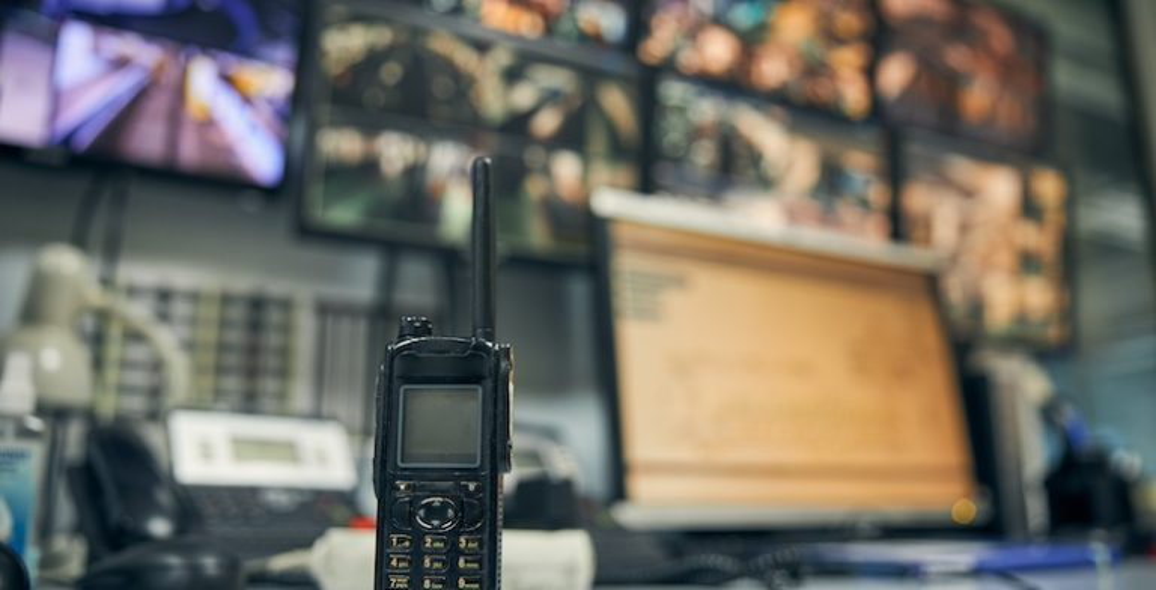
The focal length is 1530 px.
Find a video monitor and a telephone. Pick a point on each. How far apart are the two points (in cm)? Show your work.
Video monitor: pixel (775, 381), depth ≈ 160.9 cm
Telephone: pixel (217, 483), depth ≈ 127.2 cm
Gap across the image ≈ 51.1 cm
Depth gap = 160.9 - 127.2 = 33.7 cm
Distance = √(gap across the image² + depth gap²) = √(51.1² + 33.7²) = 61.2 cm
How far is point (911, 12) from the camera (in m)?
2.16
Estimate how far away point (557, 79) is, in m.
1.74
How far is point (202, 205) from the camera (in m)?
1.58
